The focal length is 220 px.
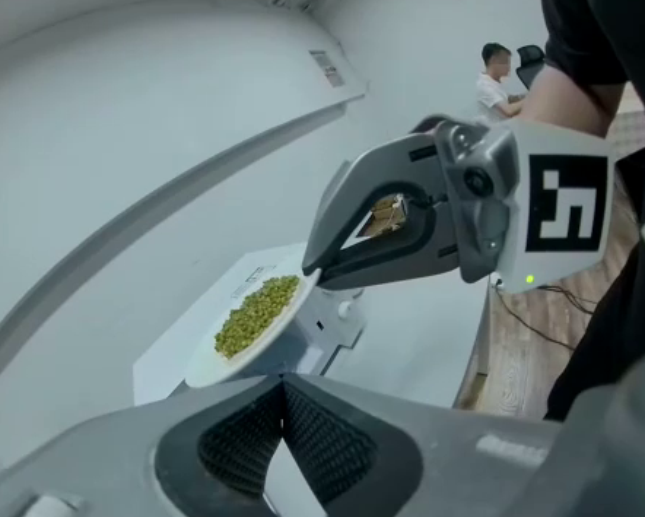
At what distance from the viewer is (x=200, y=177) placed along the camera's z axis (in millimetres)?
1317

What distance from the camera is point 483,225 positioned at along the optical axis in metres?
0.123

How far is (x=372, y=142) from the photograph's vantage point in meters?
2.988

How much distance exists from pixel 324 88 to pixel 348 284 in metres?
2.830

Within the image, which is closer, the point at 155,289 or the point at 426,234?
the point at 426,234

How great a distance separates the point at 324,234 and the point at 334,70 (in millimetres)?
3325

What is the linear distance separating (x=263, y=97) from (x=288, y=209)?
100.0cm

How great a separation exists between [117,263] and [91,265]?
0.510ft

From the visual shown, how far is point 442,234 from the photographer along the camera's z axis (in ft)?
0.456

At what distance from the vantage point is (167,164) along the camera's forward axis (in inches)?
41.48

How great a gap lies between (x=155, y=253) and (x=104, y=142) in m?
0.730

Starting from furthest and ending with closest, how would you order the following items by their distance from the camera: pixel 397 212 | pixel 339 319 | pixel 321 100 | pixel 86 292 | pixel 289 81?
pixel 397 212 → pixel 321 100 → pixel 289 81 → pixel 86 292 → pixel 339 319

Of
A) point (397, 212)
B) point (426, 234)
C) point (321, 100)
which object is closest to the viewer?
point (426, 234)

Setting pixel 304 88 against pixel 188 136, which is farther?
pixel 304 88

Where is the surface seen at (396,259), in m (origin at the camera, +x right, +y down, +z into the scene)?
(0.049, 0.000, 0.146)

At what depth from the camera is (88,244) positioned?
810mm

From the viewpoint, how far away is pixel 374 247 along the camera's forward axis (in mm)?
154

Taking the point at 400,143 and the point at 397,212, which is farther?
the point at 397,212

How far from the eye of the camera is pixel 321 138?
2.231 metres

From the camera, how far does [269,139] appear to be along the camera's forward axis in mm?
1750

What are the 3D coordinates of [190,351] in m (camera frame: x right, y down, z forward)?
(-0.217, 0.157, 0.308)

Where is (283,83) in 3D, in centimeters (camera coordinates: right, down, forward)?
(-30.3, -165.3, 176.2)

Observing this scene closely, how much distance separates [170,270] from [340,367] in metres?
1.211
